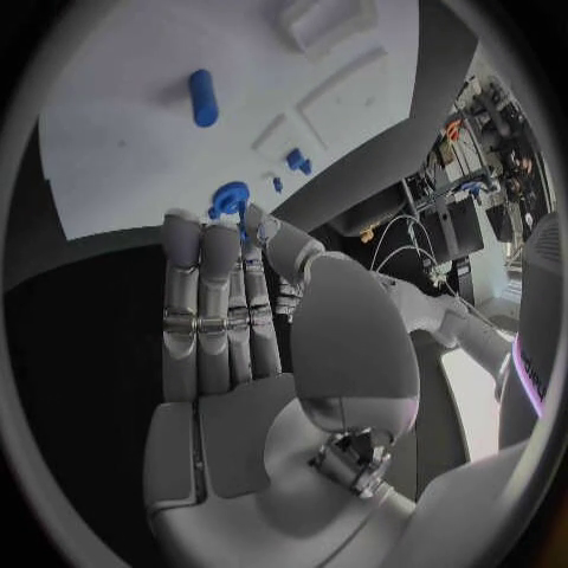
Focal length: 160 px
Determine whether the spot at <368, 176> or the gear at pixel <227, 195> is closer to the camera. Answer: the gear at pixel <227, 195>
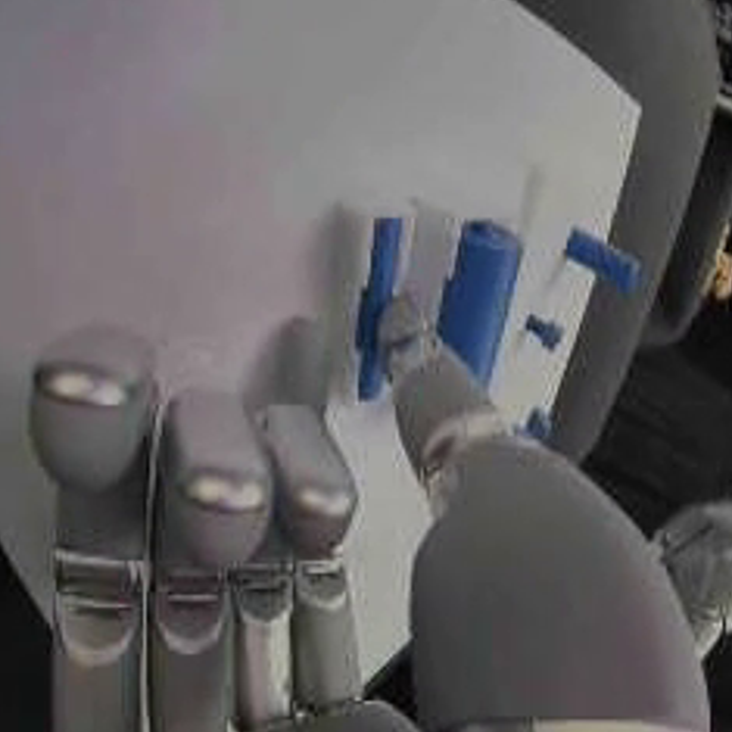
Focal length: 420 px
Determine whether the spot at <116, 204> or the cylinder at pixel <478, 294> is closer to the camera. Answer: the spot at <116, 204>
